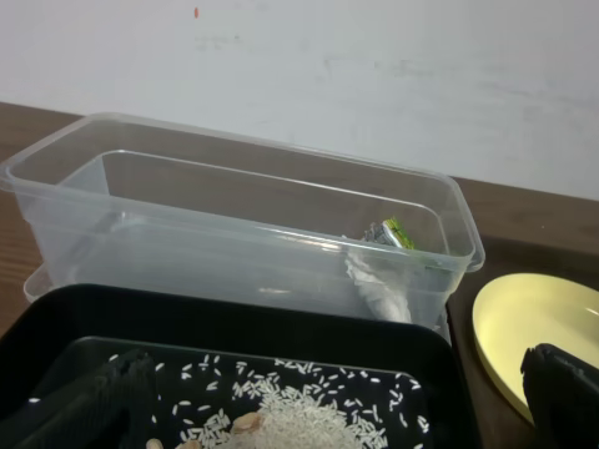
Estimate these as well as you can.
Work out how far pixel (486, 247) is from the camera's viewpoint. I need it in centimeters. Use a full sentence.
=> Along the camera's viewing axis, pixel (486, 247) is 43.7 cm out.
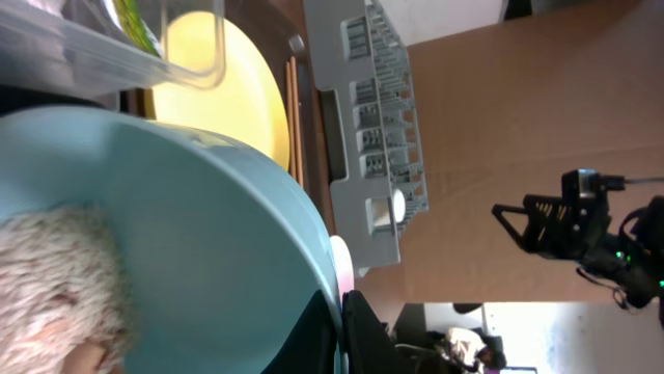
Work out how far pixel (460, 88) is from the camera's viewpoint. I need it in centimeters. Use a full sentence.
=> Along the camera's viewing axis, pixel (460, 88) is 101.5 cm out.
